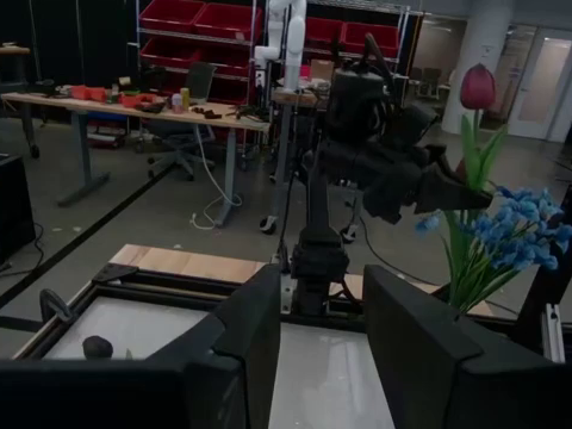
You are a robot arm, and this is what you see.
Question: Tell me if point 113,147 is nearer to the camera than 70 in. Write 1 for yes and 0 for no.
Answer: 0

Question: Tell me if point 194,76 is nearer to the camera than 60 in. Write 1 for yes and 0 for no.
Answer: 0

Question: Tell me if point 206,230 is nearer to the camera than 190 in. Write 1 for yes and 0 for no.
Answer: 1

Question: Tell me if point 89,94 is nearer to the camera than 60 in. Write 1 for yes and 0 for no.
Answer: 0

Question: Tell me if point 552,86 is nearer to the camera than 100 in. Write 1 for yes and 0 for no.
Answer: 0

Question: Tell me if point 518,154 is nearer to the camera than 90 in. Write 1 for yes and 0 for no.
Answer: 0

